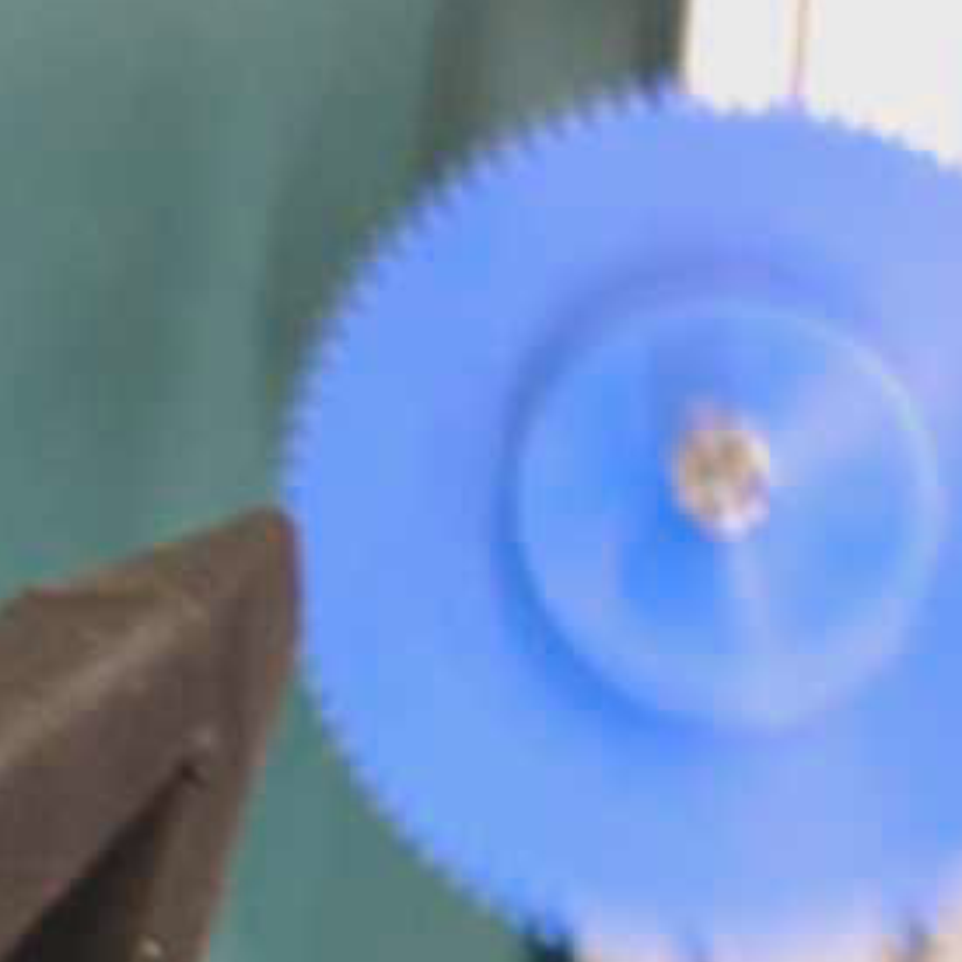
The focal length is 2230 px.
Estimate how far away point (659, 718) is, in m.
0.298
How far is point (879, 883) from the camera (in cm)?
29.5
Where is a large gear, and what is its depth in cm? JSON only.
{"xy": [687, 418], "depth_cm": 29.6}
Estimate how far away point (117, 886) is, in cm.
13.9
